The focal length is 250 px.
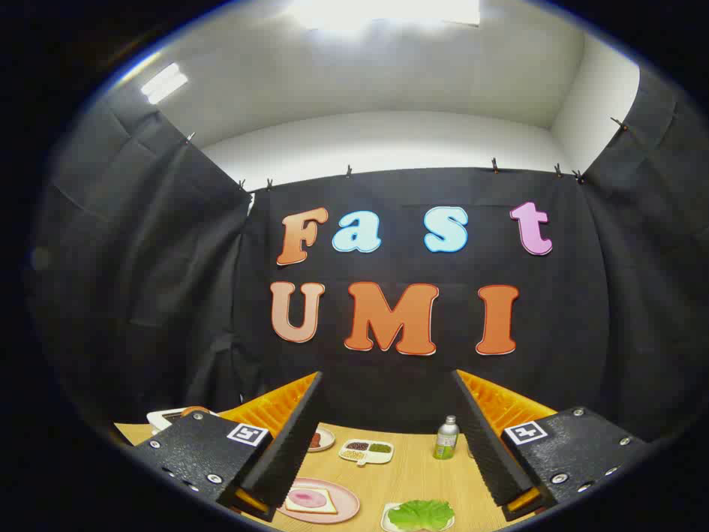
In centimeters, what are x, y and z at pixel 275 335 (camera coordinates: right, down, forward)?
(-40.1, 38.5, 114.1)

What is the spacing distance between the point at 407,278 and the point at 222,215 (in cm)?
119.4

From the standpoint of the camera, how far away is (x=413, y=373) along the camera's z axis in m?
0.838

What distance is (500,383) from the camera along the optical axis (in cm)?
70.8

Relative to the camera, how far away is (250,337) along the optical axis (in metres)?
1.181

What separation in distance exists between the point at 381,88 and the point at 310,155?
123.8 centimetres

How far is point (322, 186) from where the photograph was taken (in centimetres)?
140.0

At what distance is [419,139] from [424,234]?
1.885m

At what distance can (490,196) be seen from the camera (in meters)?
1.037

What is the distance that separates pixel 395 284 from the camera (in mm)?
993

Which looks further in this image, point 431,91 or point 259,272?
point 431,91

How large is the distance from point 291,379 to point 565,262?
4.631 feet

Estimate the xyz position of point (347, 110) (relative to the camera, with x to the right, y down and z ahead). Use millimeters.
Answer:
(-176, -2248, 2531)

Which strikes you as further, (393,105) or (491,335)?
(393,105)

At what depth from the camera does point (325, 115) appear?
2.634 m

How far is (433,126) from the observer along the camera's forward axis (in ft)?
7.580

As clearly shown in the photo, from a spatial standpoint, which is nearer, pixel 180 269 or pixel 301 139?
pixel 180 269
